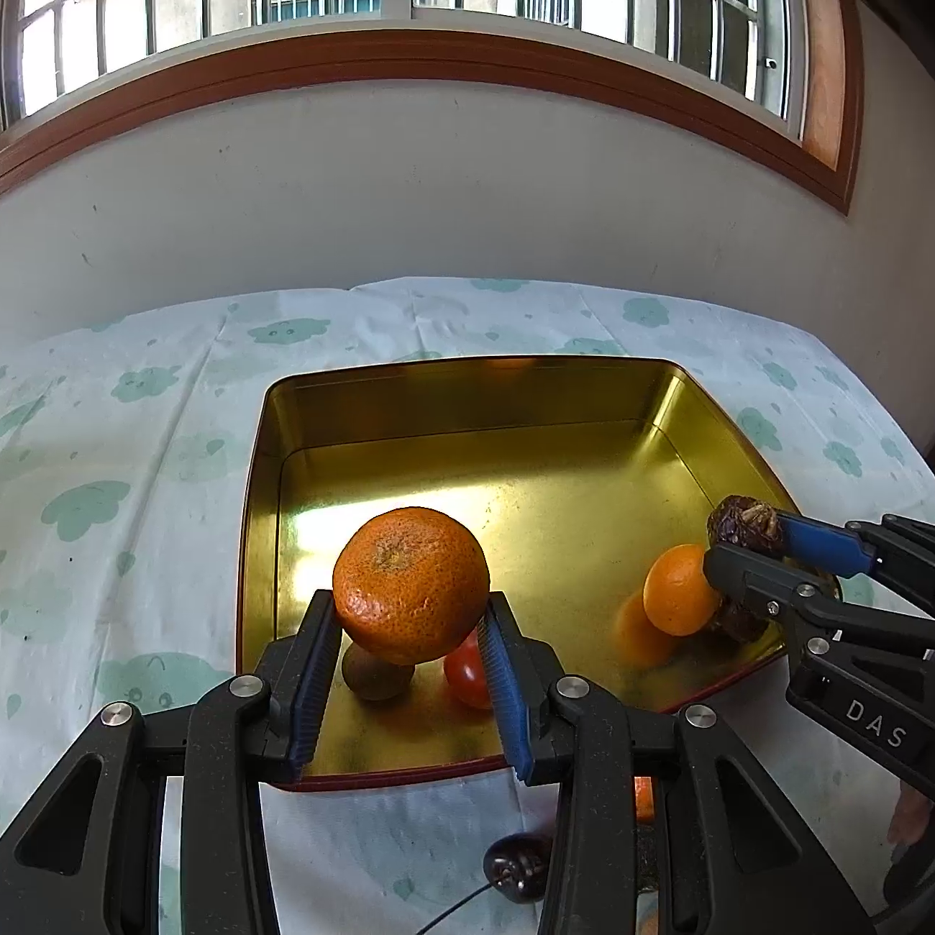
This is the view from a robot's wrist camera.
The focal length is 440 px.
- After swapping the positions of the small mandarin at pixel (677, 590) and the large orange mandarin at pixel (410, 582) in an editor, which side of the large orange mandarin at pixel (410, 582) is the small mandarin at pixel (677, 590) on, right or left?
A. left B. right
- A
- With the photo rotated by two full turns, is the small mandarin at pixel (677, 590) to the left or right of the large orange mandarin at pixel (410, 582)?
A. right B. left
- A
- If the lens is focused on the small mandarin at pixel (677, 590), should I tell the photographer to turn the focus nearer or farther to sharpen the large orange mandarin at pixel (410, 582)?
A. farther B. nearer
- B
- Suppose scene points in front of the lens get negative z values. Which object's z is the minimum of the two, the large orange mandarin at pixel (410, 582) or the small mandarin at pixel (677, 590)?
A. the small mandarin B. the large orange mandarin
- A
